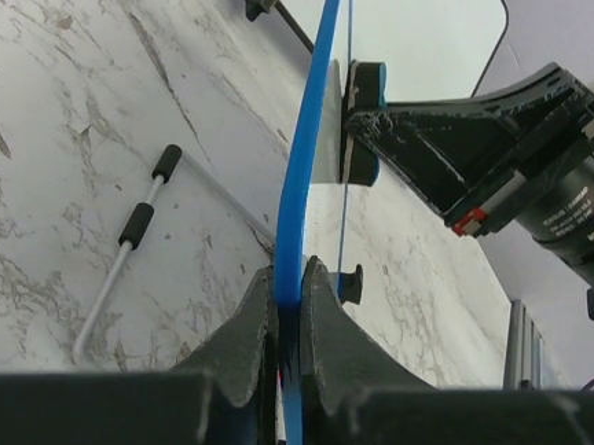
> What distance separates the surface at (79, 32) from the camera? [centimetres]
I'd estimate 30.8 cm.
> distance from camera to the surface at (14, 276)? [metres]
The depth is 0.220 m.
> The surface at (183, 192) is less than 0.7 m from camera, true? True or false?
true
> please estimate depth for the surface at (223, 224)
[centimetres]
34.6 cm, roughly.
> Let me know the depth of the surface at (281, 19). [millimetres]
Its depth is about 555 mm.
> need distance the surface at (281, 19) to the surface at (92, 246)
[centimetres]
About 38.0 cm.
